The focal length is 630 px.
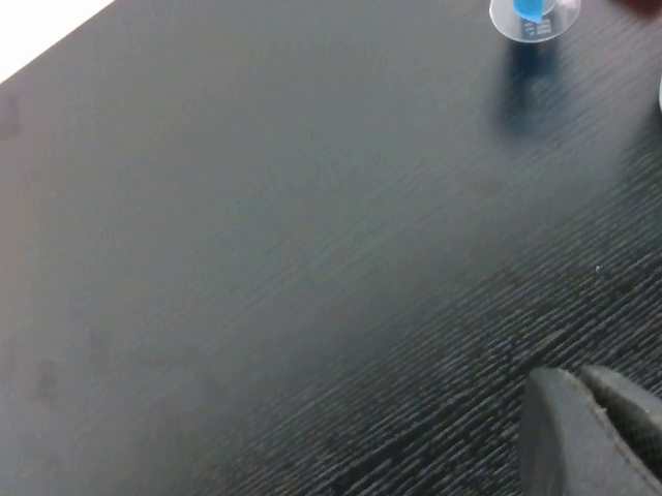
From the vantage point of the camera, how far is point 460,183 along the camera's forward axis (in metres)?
0.377

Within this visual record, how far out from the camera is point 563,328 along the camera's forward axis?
1.083 ft

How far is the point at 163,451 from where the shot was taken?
38.0 cm

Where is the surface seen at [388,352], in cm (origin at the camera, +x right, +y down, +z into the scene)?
(3.1, 5.6, 35.8)

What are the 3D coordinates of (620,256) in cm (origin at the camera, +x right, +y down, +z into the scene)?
(14.9, 0.1, 33.1)

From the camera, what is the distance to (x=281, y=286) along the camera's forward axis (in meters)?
0.391

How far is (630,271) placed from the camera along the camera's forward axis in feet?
1.073

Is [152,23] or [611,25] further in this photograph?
[152,23]

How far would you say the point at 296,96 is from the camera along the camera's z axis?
434 millimetres

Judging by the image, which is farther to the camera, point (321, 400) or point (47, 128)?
point (47, 128)

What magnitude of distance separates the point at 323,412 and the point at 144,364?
12.4cm

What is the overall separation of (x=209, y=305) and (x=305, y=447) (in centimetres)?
11.0

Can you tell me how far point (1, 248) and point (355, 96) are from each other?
11.14 inches

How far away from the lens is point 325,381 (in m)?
0.365

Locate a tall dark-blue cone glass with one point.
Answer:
(535,13)

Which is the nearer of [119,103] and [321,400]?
[321,400]

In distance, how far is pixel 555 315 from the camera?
0.334m

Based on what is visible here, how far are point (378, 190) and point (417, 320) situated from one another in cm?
8.7
